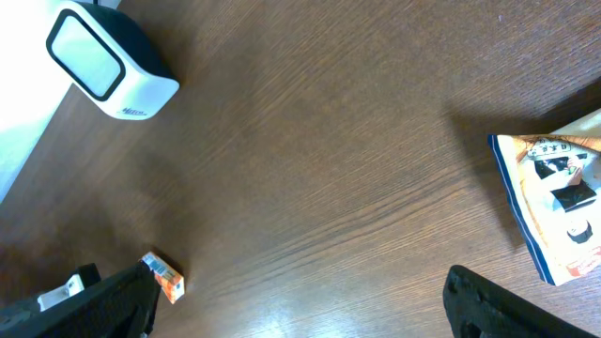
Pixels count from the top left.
**Question:** How far away from the fingertips is the snack bag located at (549, 163)?
Options: 9 in | 4 in | 2 in
**Answer:** 9 in

